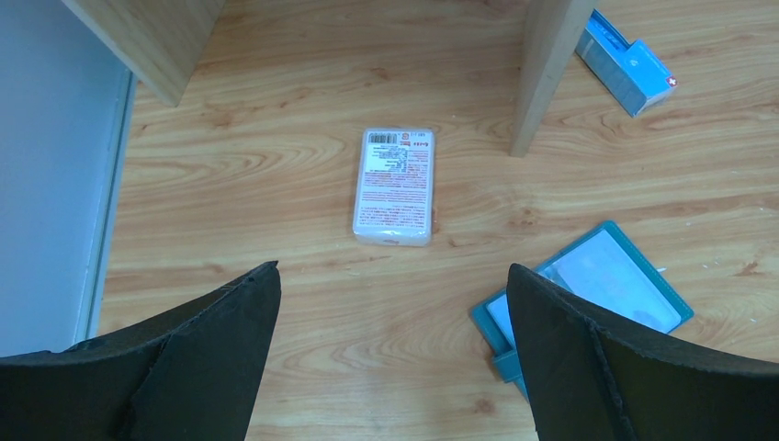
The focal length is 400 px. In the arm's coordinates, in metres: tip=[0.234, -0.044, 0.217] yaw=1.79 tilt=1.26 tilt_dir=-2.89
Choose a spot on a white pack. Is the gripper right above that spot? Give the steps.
White pack: at (393, 204)
Where the gripper would land: (415, 332)
Gap right in the picture ≈ -0.017 m
Gap up in the picture ≈ 0.109 m
Picture right, in the arm's axes = (cos(yaw), sin(yaw)) = (cos(1.79), sin(1.79)) = (-0.217, 0.976)
Picture up, in the arm's axes = (-sin(yaw), cos(yaw)) = (-0.976, -0.217)
Move = gap right × picture right + gap up × picture up = -0.017 × (-0.217, 0.976) + 0.109 × (-0.976, -0.217) = (-0.103, -0.040) m
Target = tip + move = (0.234, -0.044) + (-0.103, -0.040) = (0.131, -0.084) m
Length of the move = √((-0.103)² + (-0.040)²) = 0.110 m
Lined up (within 0.02 m)? 0.110 ≥ 0.02, so no
